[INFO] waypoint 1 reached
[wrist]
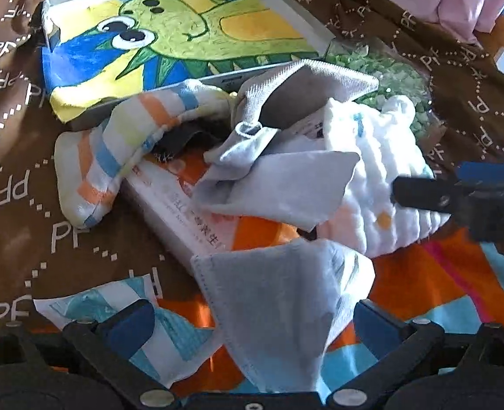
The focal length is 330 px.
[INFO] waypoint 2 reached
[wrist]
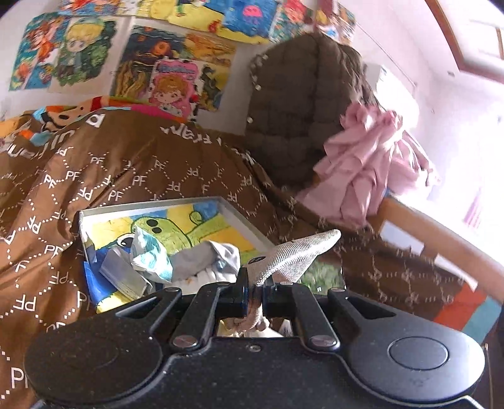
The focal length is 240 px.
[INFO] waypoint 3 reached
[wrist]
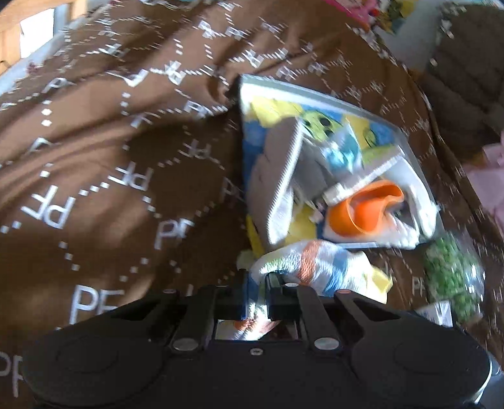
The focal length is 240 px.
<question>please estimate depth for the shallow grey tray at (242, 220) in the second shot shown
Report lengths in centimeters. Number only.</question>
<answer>56.0</answer>
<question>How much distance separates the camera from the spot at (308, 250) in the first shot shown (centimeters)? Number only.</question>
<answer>12.7</answer>
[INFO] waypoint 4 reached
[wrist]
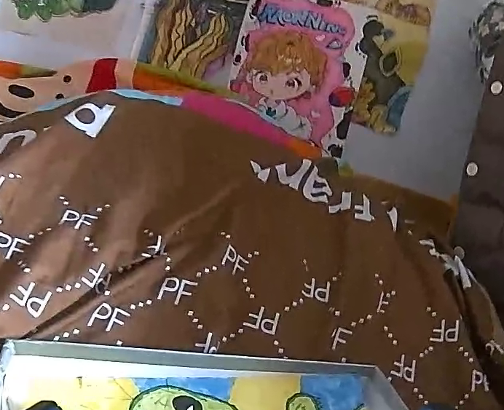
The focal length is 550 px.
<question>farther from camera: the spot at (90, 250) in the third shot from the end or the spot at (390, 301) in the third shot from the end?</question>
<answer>spot at (390, 301) in the third shot from the end</answer>
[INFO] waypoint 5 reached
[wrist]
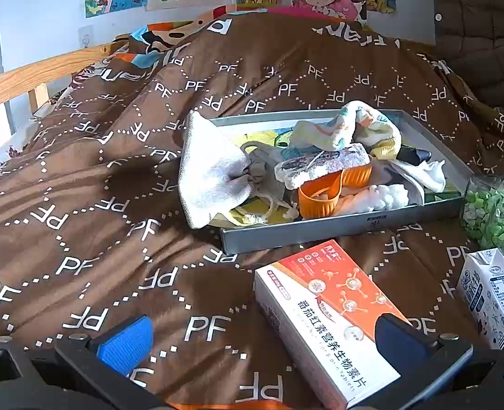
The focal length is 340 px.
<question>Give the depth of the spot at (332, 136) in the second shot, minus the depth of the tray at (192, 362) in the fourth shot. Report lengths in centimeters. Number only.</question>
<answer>24.4</answer>
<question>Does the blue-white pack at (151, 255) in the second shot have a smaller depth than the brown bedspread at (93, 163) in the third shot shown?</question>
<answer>no</answer>
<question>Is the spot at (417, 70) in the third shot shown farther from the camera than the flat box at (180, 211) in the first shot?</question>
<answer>yes</answer>
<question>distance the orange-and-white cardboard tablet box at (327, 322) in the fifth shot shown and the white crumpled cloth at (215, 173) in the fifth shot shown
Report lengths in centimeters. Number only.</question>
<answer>19.9</answer>
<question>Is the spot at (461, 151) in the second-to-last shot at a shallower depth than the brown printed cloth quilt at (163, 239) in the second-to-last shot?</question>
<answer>no</answer>
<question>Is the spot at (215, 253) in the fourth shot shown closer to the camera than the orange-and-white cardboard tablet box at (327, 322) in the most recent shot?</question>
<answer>no</answer>
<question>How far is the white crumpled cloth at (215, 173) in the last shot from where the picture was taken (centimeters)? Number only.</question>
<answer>36.3</answer>
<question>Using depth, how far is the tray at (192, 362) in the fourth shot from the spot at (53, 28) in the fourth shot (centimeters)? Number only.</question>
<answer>78.2</answer>
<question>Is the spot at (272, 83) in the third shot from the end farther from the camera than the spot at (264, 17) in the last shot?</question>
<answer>no</answer>
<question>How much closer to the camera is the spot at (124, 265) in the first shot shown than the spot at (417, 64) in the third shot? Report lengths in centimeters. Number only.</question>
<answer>54.5</answer>
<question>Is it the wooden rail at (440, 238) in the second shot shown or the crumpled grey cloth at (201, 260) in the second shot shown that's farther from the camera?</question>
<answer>wooden rail</answer>
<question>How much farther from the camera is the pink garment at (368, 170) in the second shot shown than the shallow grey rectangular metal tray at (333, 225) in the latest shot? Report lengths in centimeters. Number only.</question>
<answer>23.3</answer>
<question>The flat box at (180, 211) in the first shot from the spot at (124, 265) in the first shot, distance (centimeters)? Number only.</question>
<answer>5.3</answer>
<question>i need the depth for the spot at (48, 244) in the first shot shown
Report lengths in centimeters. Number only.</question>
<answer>20.1</answer>
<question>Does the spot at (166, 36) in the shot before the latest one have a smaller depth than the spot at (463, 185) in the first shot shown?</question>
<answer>no</answer>
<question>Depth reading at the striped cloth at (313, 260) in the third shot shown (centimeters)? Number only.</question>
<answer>14.9</answer>
